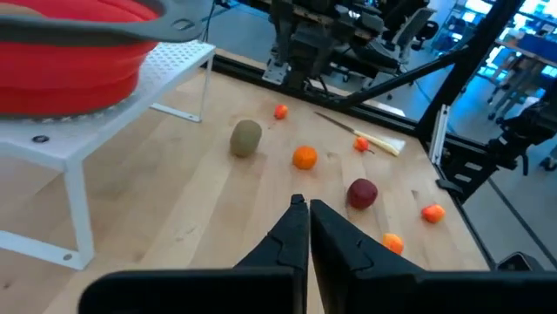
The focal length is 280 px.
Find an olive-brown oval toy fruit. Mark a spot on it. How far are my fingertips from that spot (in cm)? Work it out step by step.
Where the fingertips would meet: at (306, 209), depth ≈ 11.0 cm
Olive-brown oval toy fruit: at (246, 133), depth ≈ 45.5 cm
Forward = object depth - fingertip depth = 45.5 - 11.0 = 34.5 cm
Right of the fingertips ≈ -6.5 cm
Down from the fingertips ≈ -6.1 cm
Straight-line distance = √(forward² + right² + down²) = √(34.5² + (-6.5)² + (-6.1)²) = 35.6 cm
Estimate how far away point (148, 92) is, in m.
0.275
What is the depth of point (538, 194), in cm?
279.2
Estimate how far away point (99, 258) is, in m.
0.272
